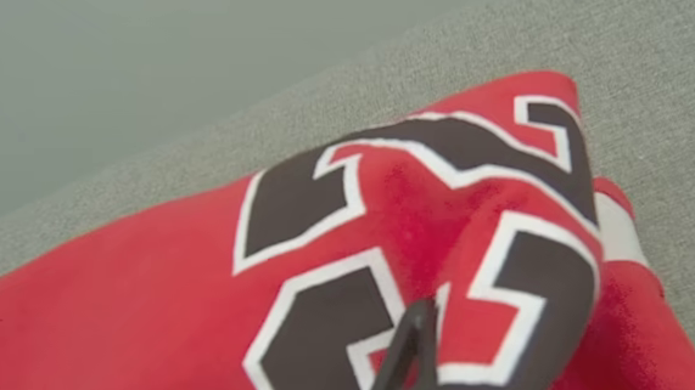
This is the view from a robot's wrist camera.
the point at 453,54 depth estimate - 21.5 cm
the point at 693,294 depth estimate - 14.1 cm
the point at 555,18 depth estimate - 21.0 cm
